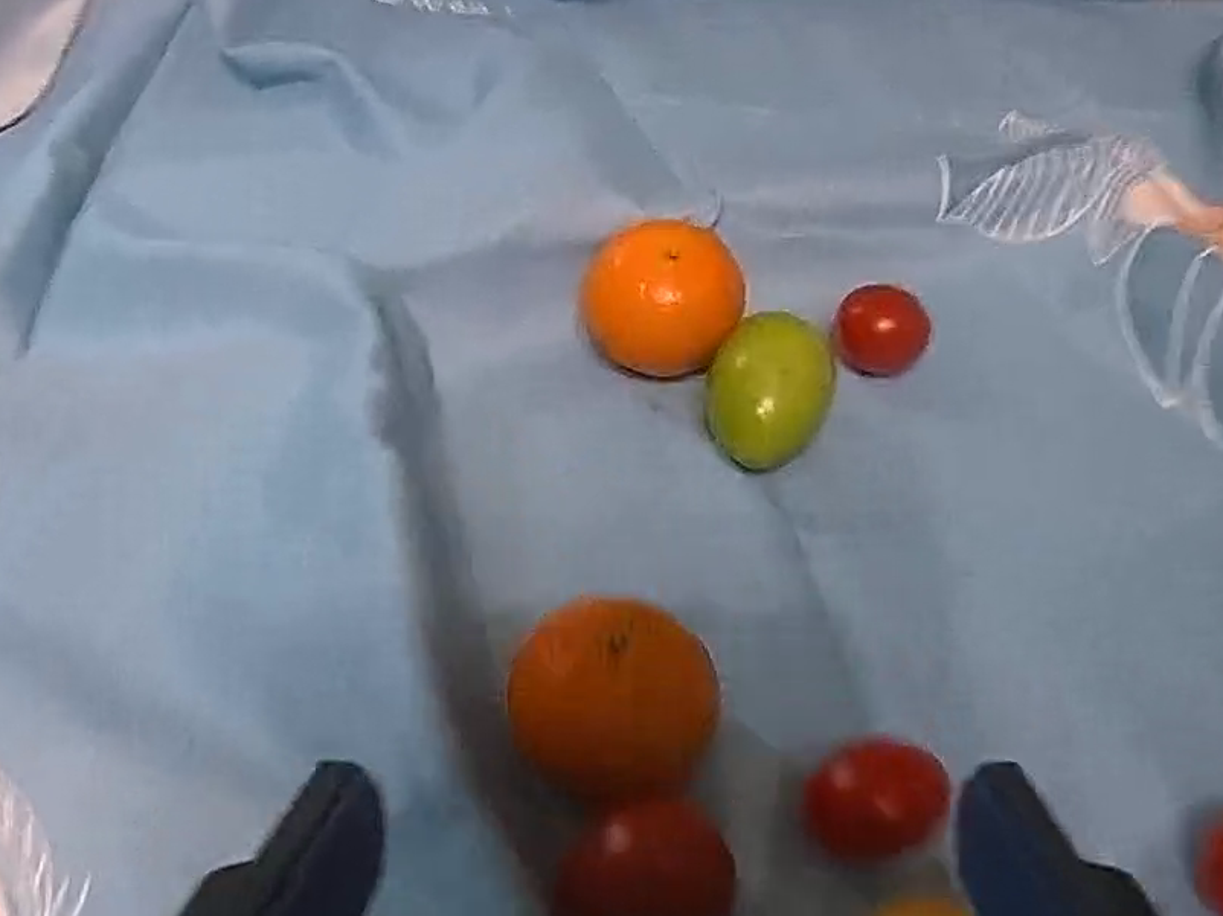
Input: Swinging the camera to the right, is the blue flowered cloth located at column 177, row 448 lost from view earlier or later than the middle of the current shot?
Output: earlier
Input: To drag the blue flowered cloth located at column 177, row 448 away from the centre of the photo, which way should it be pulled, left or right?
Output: left
